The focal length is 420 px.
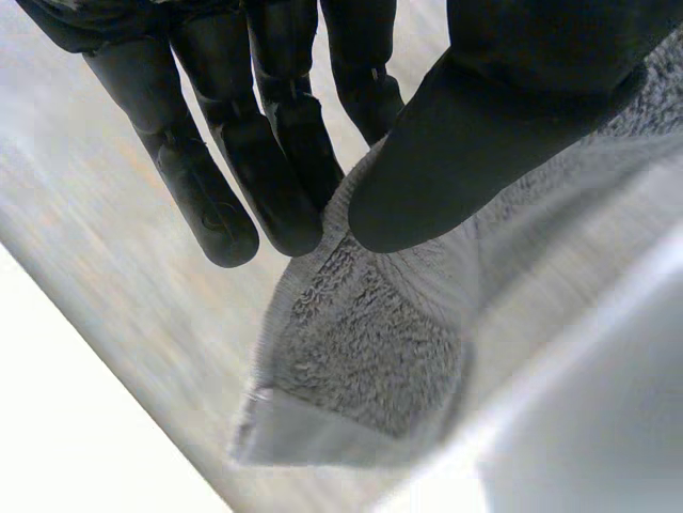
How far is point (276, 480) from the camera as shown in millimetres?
585

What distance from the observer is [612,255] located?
581 mm

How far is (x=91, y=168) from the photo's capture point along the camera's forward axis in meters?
0.58

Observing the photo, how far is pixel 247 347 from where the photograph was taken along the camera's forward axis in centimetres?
59.2

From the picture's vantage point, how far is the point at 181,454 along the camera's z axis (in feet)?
1.88

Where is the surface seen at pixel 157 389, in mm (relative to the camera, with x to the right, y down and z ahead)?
(-262, 183, 589)

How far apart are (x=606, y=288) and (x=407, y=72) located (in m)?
0.41

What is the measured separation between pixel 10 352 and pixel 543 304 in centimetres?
67.6

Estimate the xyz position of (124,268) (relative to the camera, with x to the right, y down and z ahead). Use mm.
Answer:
(-307, 12, 586)

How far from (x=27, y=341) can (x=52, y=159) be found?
25.0 centimetres

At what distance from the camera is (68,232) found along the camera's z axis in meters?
0.59

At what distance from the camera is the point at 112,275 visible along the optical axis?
1.927 ft

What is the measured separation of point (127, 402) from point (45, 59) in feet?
1.60

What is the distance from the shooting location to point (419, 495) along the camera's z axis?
0.55 meters

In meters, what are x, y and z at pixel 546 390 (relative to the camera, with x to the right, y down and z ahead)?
(0.256, 0.164, 0.522)

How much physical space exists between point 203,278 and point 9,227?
282 mm

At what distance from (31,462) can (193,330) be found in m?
0.22

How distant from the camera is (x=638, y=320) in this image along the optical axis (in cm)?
49.5
